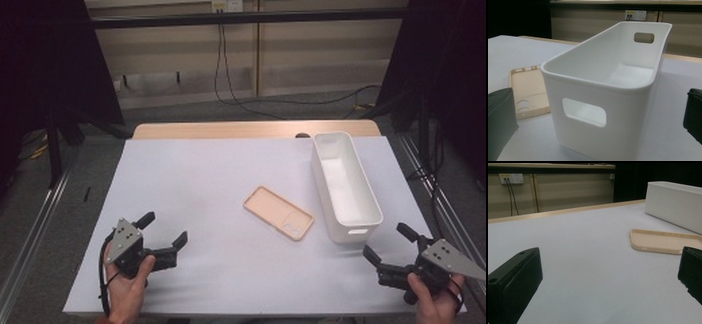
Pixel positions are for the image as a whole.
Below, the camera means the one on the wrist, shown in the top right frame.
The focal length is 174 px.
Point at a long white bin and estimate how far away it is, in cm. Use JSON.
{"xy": [602, 85], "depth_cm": 12.3}
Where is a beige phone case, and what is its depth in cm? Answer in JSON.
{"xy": [527, 92], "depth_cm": 30.3}
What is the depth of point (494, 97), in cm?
7.6
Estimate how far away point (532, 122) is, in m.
0.233
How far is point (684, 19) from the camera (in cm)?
128.8
